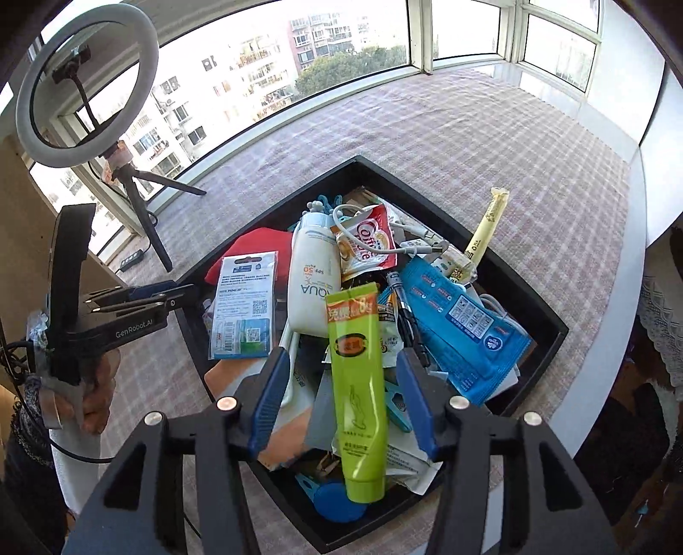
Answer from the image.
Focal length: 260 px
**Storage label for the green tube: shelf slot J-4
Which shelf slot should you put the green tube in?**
The green tube should go in shelf slot J-4.

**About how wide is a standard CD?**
A standard CD is about 12 centimetres across.

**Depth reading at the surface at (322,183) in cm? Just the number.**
32.9

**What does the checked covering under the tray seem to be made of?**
Woven fabric

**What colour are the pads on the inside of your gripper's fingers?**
Blue

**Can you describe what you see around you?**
I see a tray crowded with tubes, packets, a white bottle and cables, resting on a checked cloth beside large windows. A ring light on a tripod stands at the left, near a hand holding another gripper-like device. Apartment buildings and some trees are visible outside.

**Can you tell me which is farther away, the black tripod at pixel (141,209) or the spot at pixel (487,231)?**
black tripod

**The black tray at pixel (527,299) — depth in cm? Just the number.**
21.6

